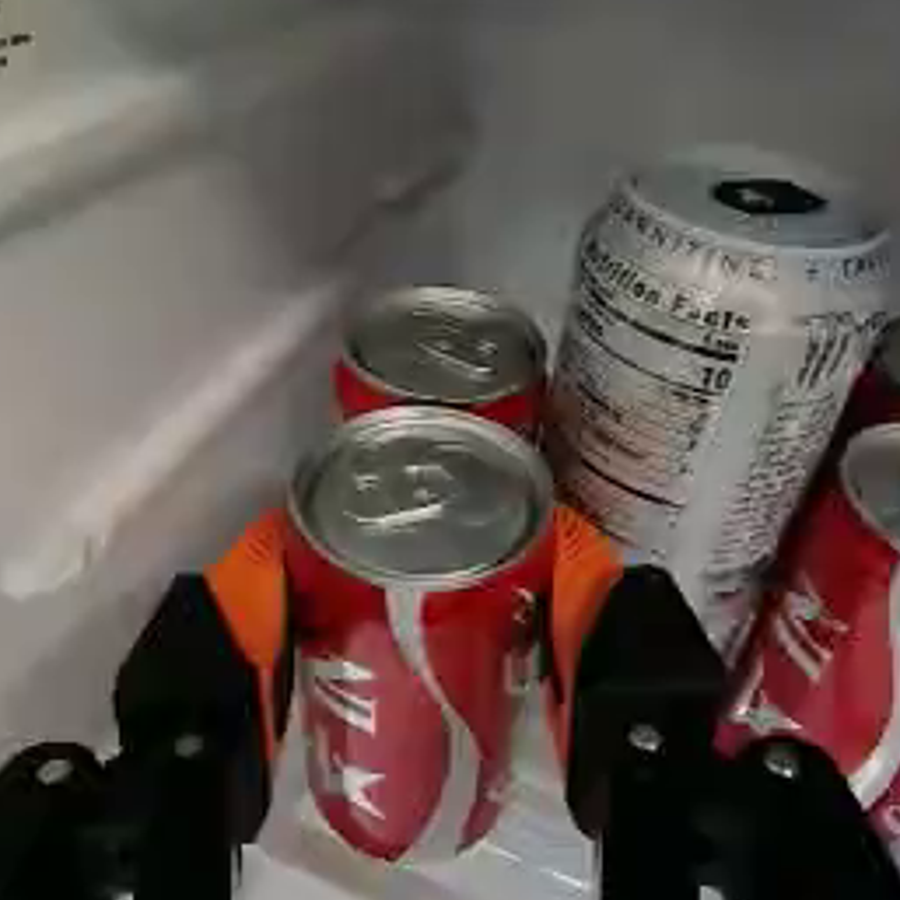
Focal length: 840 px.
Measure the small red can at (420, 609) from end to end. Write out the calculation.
True span ≈ 9.2 cm
Opposite edges: (420, 411), (420, 859)
Apparent span = 859 − 411 = 448 px
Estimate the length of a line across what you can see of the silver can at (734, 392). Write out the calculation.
True span ≈ 5.8 cm
Opposite edges: (568, 317), (826, 434)
Apparent span = √((826 − 568)² + (434 − 317)²) = 283 px
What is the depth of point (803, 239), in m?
0.16
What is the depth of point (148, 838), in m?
0.11
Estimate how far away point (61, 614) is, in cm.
19.2
